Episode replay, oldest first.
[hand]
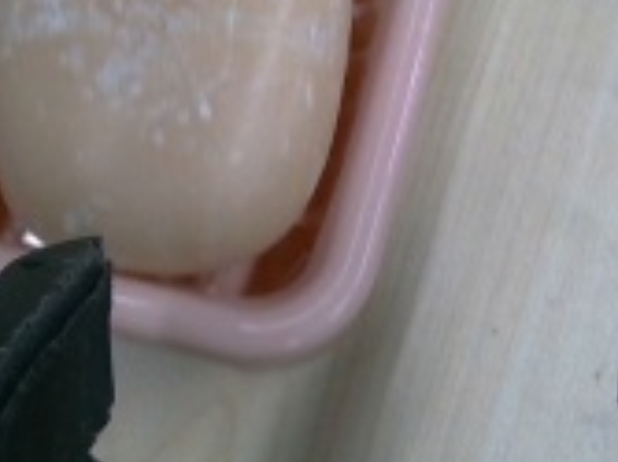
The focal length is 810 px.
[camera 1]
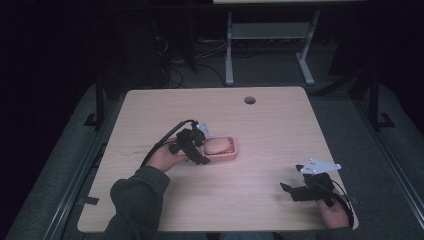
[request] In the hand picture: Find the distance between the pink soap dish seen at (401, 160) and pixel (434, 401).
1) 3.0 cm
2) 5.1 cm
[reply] 2
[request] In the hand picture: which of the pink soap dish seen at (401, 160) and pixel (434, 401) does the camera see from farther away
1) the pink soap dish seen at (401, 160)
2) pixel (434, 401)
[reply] 2
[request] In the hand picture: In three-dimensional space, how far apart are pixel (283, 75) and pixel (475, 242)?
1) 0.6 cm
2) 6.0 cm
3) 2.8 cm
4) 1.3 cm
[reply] 2
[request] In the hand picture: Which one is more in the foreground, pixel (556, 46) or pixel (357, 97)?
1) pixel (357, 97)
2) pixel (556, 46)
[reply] 1
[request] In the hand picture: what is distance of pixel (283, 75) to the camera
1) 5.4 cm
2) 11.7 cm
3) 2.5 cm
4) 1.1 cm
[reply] 2
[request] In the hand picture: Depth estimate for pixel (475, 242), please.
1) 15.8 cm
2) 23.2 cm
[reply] 1
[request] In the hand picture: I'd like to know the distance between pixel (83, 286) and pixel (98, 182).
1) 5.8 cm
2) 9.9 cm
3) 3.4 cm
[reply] 3
